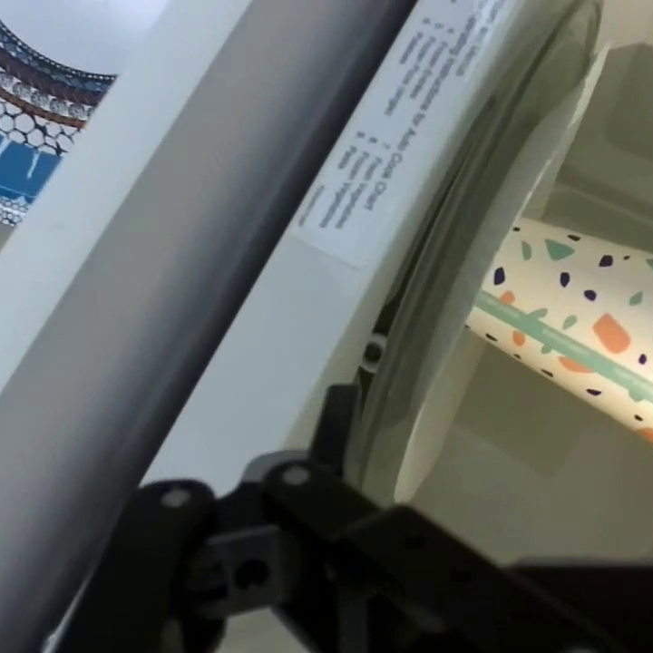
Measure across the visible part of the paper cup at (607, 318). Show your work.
True size: about 7.0 cm
Opposite edges: (570, 391), (643, 251)
Apparent size = sqrt((643 - 570)^2 + (391 - 251)^2) = 158 px
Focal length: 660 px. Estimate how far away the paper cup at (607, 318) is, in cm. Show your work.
Distance from the camera = focal length * true size / apparent size = 660 * 7.0 / 158 = 29.2 cm
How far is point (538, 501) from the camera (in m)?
0.479
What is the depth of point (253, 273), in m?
0.217
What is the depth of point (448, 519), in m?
0.481
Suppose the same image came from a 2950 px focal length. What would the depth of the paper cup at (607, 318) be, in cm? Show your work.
Distance from the camera = focal length * true size / apparent size = 2950 * 7.0 / 158 = 130.7 cm
